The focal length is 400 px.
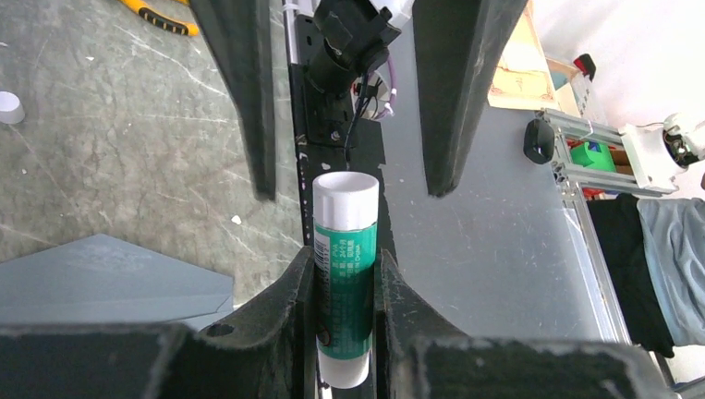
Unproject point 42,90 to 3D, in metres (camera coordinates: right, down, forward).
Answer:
(-0.290, -0.101, 0.382)

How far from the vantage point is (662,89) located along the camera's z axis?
4.676 feet

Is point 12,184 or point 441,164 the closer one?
point 441,164

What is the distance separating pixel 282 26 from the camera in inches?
21.74

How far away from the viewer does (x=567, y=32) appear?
4.194ft

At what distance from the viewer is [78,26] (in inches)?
16.52

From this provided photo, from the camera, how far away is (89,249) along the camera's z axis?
0.34 meters

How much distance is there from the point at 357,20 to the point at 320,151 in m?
0.16

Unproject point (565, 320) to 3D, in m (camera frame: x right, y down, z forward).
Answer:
(0.334, 0.190, 0.608)

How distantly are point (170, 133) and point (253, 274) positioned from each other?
0.563ft

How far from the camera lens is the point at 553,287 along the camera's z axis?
0.62 m

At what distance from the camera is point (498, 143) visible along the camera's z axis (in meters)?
0.69

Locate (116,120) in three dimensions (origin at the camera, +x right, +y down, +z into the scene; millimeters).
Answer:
(-234, -78, 404)

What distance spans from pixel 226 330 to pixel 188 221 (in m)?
0.35

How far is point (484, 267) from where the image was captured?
565 mm

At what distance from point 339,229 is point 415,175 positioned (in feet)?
1.51

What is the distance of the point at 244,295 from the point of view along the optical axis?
0.40m

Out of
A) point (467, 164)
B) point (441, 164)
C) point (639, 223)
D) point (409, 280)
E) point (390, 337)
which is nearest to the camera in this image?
point (390, 337)

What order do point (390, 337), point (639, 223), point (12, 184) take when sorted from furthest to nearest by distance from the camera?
point (639, 223) → point (12, 184) → point (390, 337)

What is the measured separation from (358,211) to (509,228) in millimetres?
566

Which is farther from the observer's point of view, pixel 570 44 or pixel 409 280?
pixel 570 44

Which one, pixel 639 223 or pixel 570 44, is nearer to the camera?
pixel 639 223

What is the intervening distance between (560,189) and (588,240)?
106 mm
